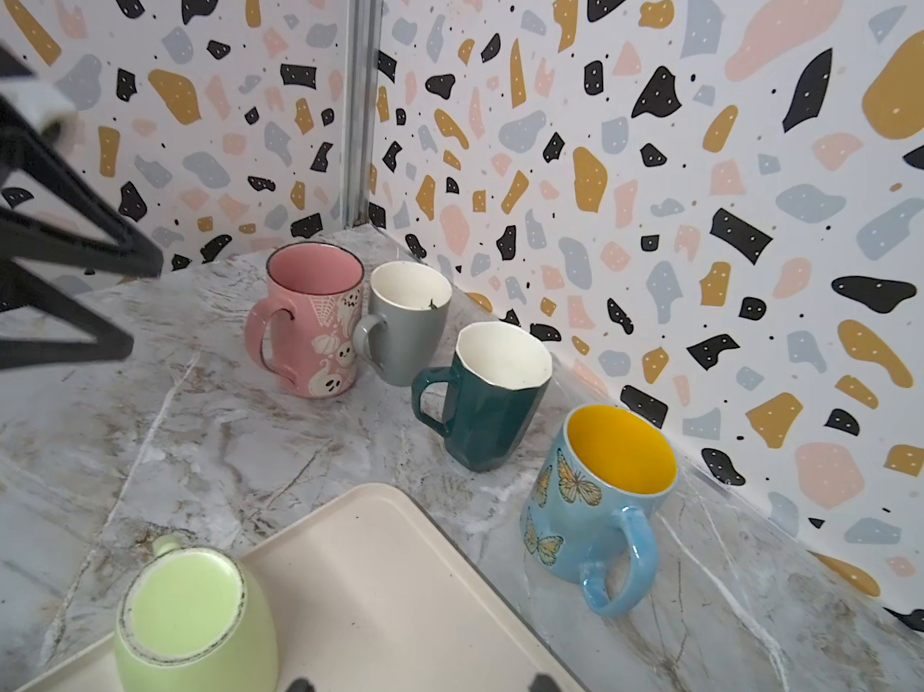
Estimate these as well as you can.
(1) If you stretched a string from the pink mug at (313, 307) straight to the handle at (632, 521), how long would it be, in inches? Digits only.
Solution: 11
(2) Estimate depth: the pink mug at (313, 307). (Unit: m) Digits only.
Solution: 0.42
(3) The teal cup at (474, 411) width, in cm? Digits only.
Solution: 12
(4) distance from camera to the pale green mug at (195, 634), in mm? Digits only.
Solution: 234
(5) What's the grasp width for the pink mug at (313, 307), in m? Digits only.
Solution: 0.09
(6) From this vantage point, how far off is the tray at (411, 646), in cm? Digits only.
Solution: 35
